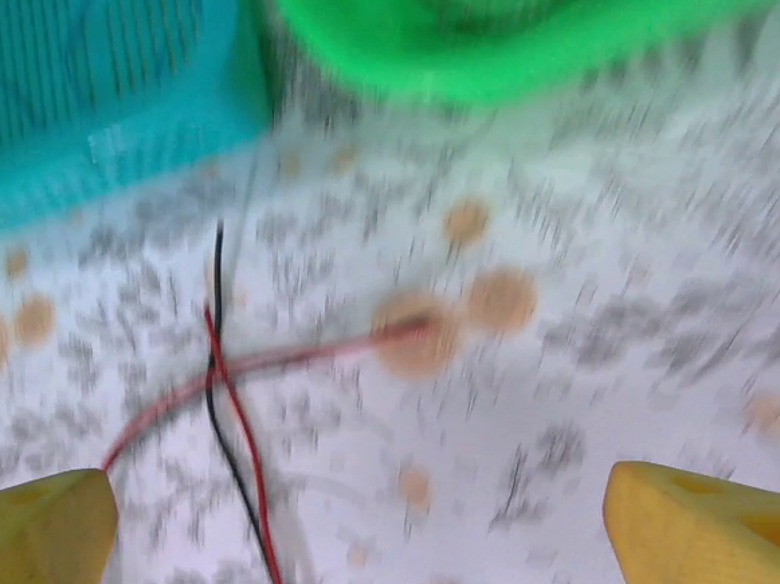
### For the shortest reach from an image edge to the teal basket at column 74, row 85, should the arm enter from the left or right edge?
Left.

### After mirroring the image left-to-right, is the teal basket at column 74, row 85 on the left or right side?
Right.

